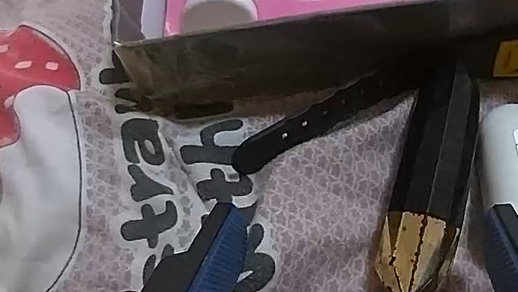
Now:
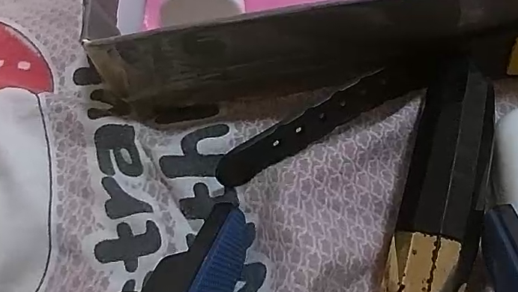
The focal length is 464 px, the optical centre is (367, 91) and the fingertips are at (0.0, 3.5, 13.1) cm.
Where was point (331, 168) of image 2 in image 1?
[332, 157]
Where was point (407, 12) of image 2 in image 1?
[401, 20]
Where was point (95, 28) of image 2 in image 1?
[124, 32]
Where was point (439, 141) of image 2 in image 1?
[428, 134]
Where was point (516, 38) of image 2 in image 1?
[500, 43]
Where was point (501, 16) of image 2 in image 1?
[488, 23]
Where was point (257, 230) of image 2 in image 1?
[265, 206]
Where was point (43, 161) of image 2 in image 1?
[73, 151]
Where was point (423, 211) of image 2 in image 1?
[413, 194]
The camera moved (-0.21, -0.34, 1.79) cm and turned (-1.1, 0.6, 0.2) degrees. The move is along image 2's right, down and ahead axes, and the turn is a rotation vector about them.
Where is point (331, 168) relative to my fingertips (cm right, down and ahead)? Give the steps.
Same point in image 1: (332, 157)
Lens distortion: small
With the camera's turn undone = (332, 157) rotated by (1.1, -0.6, -0.2) degrees = (327, 148)
Parallax in y = 148 - 168 = -20 px
Pixels from centre = 148 - 91 = 57 px
Depth = (focal length * move down - pixels from centre * move ahead) / parallax = (464 * (-0.34) - 57 * 1.79) / (-20) = (-157.76 - 102.03) / (-20) = -259.79 / (-20) = 13.0 cm
Right of the camera = (x - centre x) * depth / focal length = (331 - 367) * 13.0 / 464 = -1.0 cm
Down from the camera = (y - centre y) * depth / focal length = (168 - 91) * 13.0 / 464 = 2.2 cm
Offset = (right, down, depth) - fingertips = (-1.0, 2.2, 13.0) - (0.0, 3.5, 13.1) = (-1.0, -1.3, -0.1) cm
Would the fingertips close on that exact spot? maybe
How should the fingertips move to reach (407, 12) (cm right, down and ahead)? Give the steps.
Same point in image 1: (401, 20)
Lens distortion: small
With the camera's turn undone = (401, 20) rotated by (1.1, -0.6, -0.2) degrees = (396, 11)
Parallax in x = 396 - 407 = -11 px
Pixels from centre = 396 - 367 = 29 px
Depth = (focal length * move right - pixels from centre * move ahead) / parallax = (464 * (-0.21) - 29 * 1.79) / (-11) = (-97.44 - 51.91) / (-11) = -149.35 / (-11) = 13.6 cm
Right of the camera = (x - centre x) * depth / focal length = (407 - 367) * 13.6 / 464 = 1.2 cm
Down from the camera = (y - centre y) * depth / focal length = (12 - 91) * 13.6 / 464 = -2.3 cm
Offset = (right, down, depth) - fingertips = (1.2, -2.3, 13.6) - (0.0, 3.5, 13.1) = (1.2, -5.8, 0.5) cm
Would the fingertips close on that exact spot? no
